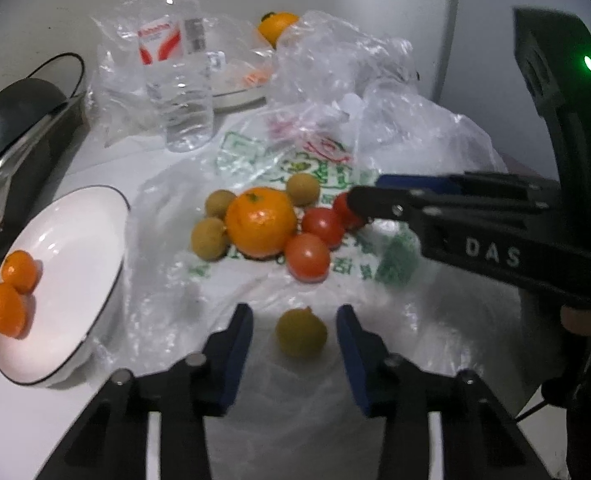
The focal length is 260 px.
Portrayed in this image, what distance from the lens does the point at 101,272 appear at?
0.483ft

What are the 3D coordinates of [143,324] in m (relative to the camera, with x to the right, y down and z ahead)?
(-0.084, 0.046, 0.119)

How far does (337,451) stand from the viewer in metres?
0.092

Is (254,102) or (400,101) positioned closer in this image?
(400,101)

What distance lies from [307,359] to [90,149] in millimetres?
426

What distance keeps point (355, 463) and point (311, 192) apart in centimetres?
17.6

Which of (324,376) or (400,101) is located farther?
(400,101)

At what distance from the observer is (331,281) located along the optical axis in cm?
15.7

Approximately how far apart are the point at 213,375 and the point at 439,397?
2.85 inches

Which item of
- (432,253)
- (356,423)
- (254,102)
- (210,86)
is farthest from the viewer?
(254,102)

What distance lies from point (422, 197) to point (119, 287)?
15.8cm

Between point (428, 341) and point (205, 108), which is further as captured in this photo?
point (205, 108)

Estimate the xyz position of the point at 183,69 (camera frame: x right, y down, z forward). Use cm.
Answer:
(-10.7, -16.6, 19.3)

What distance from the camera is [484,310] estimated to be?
13.6 centimetres

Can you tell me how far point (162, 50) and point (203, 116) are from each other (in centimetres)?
9.2

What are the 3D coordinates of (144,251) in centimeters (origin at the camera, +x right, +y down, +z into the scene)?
(-8.3, 0.6, 12.5)

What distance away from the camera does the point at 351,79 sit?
8.41 inches

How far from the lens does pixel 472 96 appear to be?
1.306 feet

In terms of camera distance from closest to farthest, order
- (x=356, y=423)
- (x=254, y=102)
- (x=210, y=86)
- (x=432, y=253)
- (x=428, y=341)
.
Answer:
1. (x=432, y=253)
2. (x=356, y=423)
3. (x=428, y=341)
4. (x=210, y=86)
5. (x=254, y=102)

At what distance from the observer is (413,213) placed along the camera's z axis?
0.101 m

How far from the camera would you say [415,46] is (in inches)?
21.51

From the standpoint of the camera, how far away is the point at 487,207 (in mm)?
80

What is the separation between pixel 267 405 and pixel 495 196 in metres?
0.173
